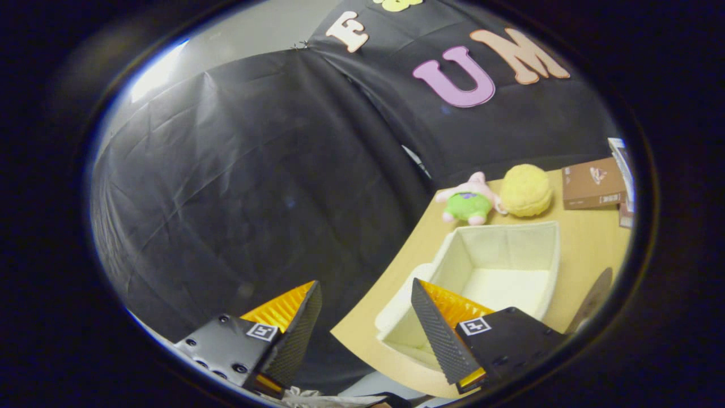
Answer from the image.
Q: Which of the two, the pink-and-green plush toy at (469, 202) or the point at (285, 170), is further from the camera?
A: I think the point at (285, 170).
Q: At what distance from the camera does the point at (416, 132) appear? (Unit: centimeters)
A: It's about 85.6 centimeters away.
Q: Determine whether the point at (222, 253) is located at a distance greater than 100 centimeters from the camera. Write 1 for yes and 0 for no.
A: 0
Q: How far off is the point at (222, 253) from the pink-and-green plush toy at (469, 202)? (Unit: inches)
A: Looks like 29.4 inches.
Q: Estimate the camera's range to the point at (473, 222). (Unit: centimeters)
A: Around 44.4 centimeters.
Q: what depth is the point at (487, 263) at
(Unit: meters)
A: Roughly 0.316 meters from the viewpoint.
